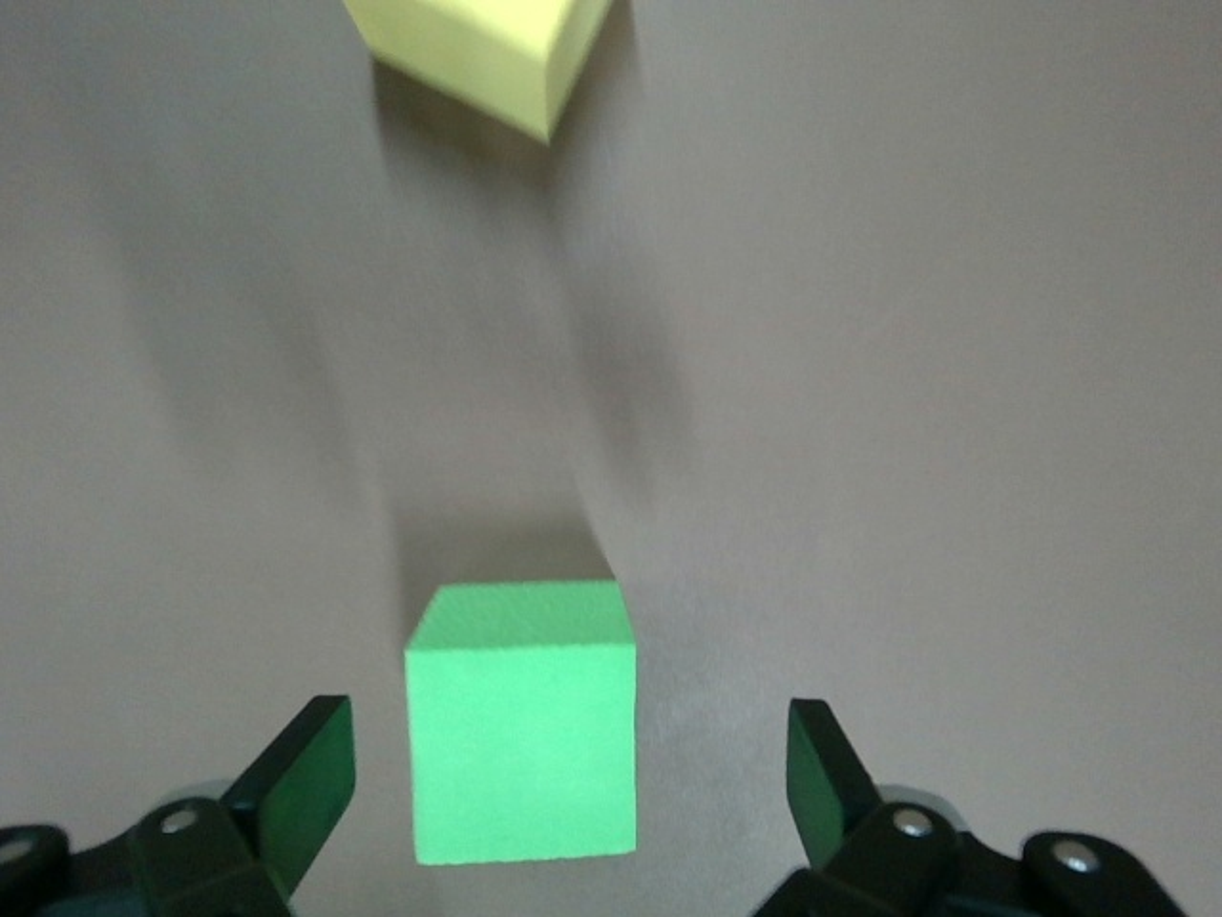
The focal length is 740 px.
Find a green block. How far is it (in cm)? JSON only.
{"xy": [520, 667], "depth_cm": 18.6}
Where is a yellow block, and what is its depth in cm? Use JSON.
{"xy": [506, 56], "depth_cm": 18.2}
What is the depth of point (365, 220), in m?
0.230
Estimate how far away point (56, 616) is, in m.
0.236
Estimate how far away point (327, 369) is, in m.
0.235
